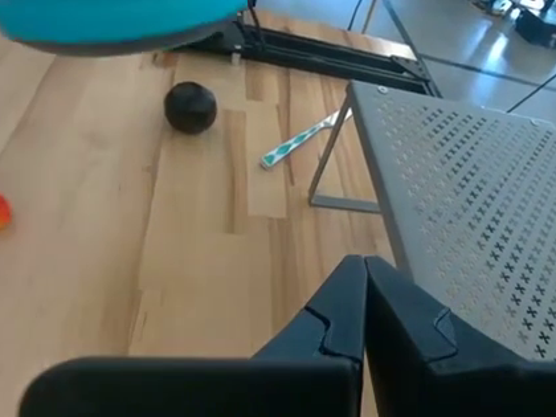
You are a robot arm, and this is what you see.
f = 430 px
Question: Planning a pinch grasp on the dark purple ball: how wide is it?
Answer: Approx. 5.7 cm

Question: How far is it from the dark purple ball at x=189, y=107 over to the white-and-blue stick at x=298, y=139?
Answer: Approx. 13.6 cm

